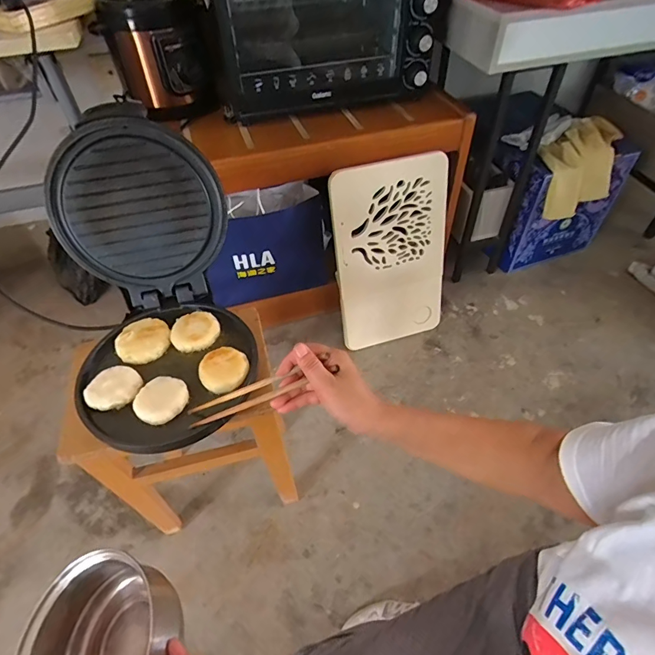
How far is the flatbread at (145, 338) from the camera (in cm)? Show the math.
Edge pixels: (114, 342), (170, 342)
Physical size ~ 8.6 cm
Size in pixels = 170 - 114 = 56 px
Focal length ~ 410 px
Depth = focal length * physical size / size in pixels = 410 * 8.6 / 56 = 63.0 cm
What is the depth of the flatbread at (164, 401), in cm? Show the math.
Edge pixels: (133, 401), (188, 401)
Physical size ~ 7.6 cm
Size in pixels = 188 - 133 = 55 px
Depth = focal length * physical size / size in pixels = 410 * 7.6 / 55 = 56.7 cm
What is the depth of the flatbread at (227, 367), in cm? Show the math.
Edge pixels: (198, 369), (249, 369)
Physical size ~ 7.4 cm
Size in pixels = 249 - 198 = 51 px
Depth = focal length * physical size / size in pixels = 410 * 7.4 / 51 = 59.5 cm
